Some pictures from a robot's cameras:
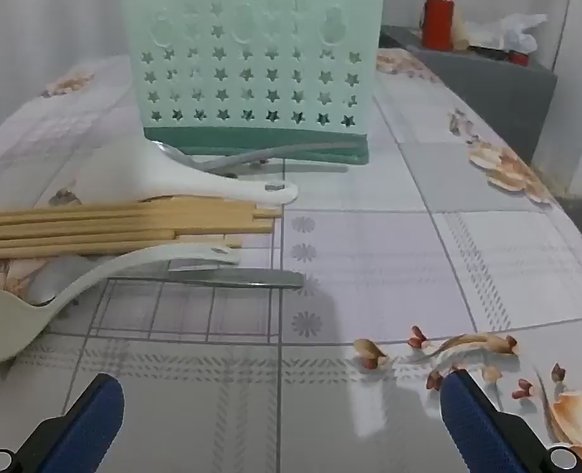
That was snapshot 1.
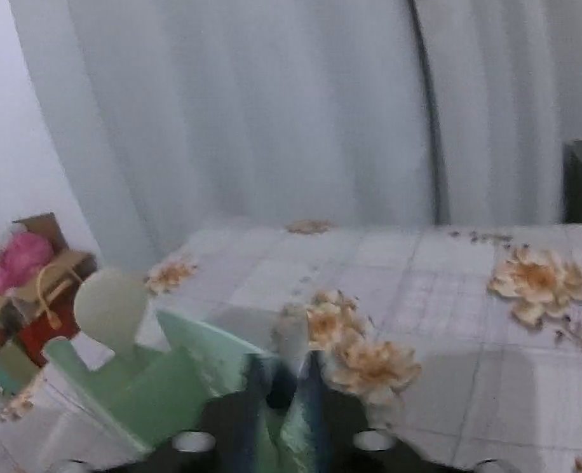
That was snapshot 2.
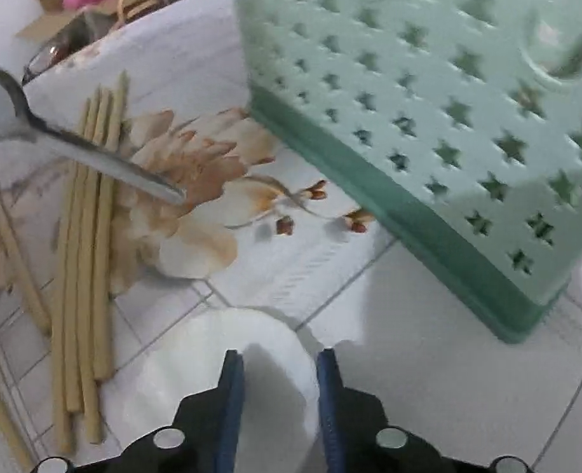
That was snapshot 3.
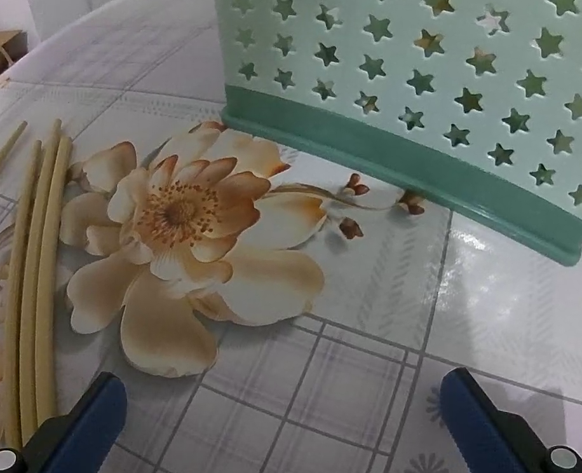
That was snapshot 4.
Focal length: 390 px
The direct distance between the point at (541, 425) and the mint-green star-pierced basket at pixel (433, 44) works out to 11.1 centimeters.
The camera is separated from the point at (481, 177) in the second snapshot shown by 74.0 centimeters.
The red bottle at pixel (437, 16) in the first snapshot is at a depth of 85.3 centimeters.
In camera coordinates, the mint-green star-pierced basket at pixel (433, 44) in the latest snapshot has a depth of 9.8 centimeters.
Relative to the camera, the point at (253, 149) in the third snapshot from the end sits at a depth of 94.3 centimeters.
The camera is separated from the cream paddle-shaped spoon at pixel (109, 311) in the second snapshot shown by 23.2 centimeters.
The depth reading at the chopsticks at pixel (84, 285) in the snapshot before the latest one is 14.5 centimeters.
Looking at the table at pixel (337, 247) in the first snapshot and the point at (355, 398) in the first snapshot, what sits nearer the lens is the point at (355, 398) in the first snapshot.
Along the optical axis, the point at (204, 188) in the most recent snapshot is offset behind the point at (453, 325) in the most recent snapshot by 3.1 centimeters.
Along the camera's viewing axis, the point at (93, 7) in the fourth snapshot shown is 89.3 centimeters out.
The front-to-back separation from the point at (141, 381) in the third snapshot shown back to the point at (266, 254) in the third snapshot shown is 2.7 centimeters.
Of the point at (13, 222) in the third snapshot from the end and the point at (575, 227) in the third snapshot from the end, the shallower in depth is the point at (575, 227) in the third snapshot from the end.
